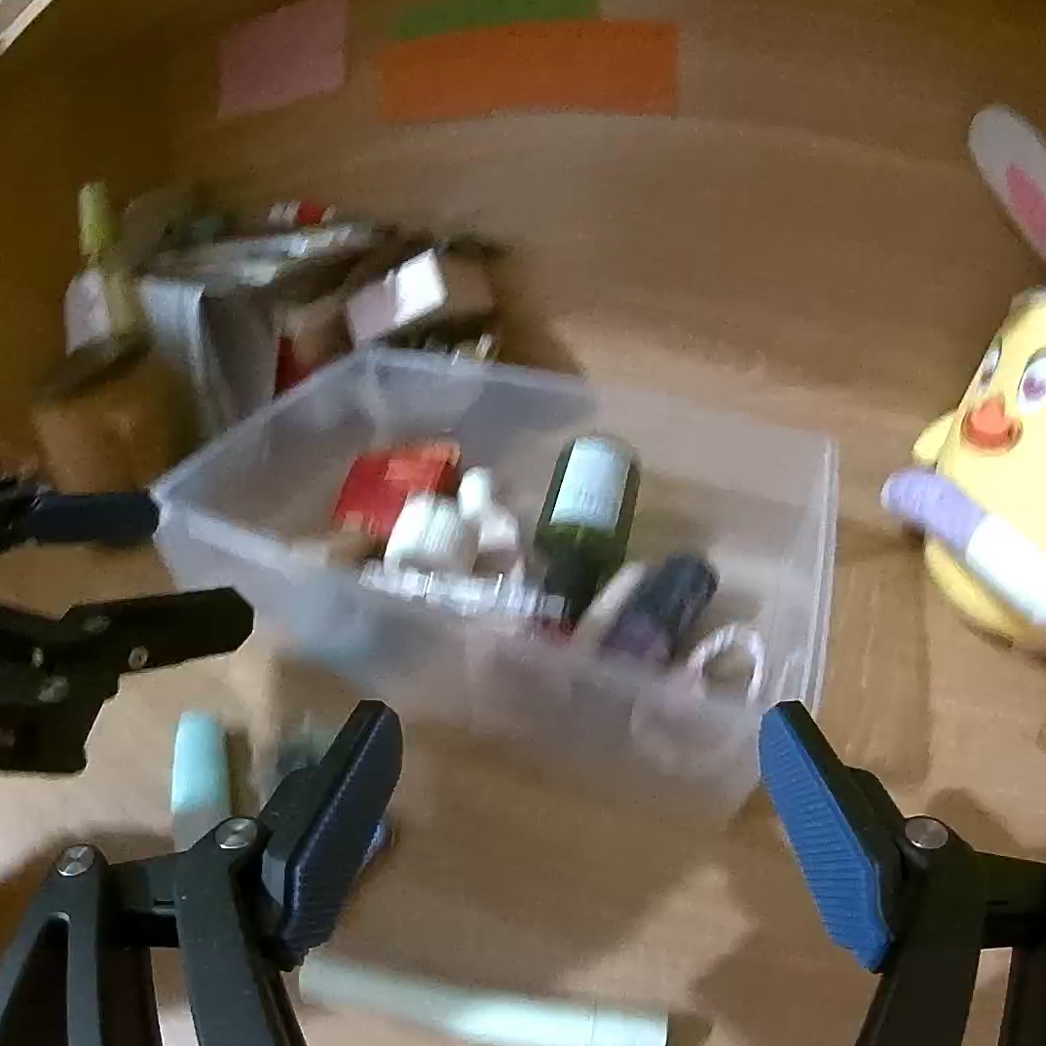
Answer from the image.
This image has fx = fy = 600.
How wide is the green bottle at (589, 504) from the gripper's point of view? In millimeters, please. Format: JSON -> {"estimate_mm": 39}
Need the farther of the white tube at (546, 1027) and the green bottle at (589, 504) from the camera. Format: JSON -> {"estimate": "green bottle"}
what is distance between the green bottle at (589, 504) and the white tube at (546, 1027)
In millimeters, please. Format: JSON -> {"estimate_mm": 199}
